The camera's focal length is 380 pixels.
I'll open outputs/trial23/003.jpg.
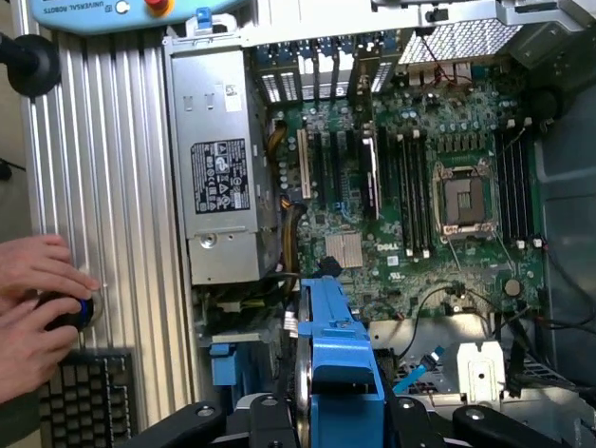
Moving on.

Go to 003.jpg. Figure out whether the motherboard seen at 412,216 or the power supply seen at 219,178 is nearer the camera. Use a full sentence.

Checking the power supply seen at 219,178 against the motherboard seen at 412,216, the one with less depth is the power supply.

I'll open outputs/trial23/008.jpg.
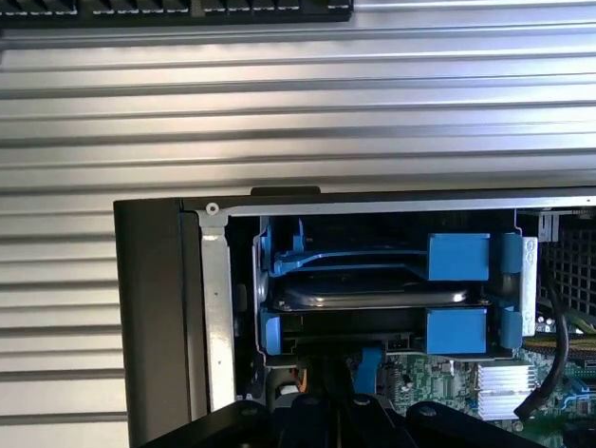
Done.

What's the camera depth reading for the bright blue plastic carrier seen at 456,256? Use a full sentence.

From the viewpoint of this photo, the bright blue plastic carrier seen at 456,256 is 161 mm away.

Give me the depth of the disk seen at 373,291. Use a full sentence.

In this image, the depth of the disk seen at 373,291 is roughly 171 mm.

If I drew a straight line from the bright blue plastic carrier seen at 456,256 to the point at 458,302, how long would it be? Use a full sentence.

Measured point to point, the bright blue plastic carrier seen at 456,256 and the point at 458,302 are 22 mm apart.

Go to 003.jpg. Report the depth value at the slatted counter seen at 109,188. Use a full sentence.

The slatted counter seen at 109,188 sits 524 mm from the camera.

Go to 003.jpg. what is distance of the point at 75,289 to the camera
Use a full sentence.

The image puts the point at 75,289 at a depth of 474 mm.

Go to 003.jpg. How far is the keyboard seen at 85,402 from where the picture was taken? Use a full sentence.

Relative to the camera, the keyboard seen at 85,402 sits at a depth of 483 mm.

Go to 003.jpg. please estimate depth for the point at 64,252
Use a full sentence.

The z-distance from the camera to the point at 64,252 is 484 mm.

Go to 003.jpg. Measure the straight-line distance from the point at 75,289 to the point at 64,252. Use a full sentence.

The point at 75,289 and the point at 64,252 are 51 mm apart.

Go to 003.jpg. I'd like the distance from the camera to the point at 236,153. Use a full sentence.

The z-distance from the camera to the point at 236,153 is 338 mm.

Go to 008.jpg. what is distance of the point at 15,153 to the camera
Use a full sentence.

Seen from the camera, the point at 15,153 lies at a depth of 317 mm.

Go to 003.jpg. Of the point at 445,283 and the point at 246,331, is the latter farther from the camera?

No

